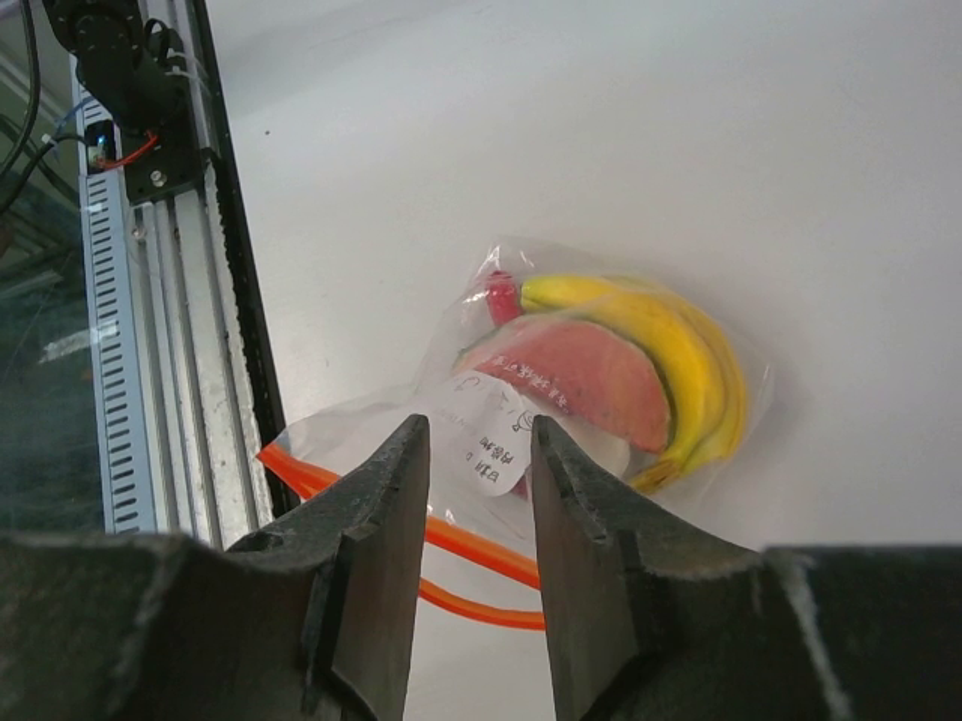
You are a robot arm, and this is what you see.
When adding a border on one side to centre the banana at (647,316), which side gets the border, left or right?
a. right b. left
a. right

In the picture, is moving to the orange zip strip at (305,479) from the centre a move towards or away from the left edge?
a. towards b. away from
a. towards

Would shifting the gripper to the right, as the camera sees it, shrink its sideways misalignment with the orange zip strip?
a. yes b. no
b. no

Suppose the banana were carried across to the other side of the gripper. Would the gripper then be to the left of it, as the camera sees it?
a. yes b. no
b. no

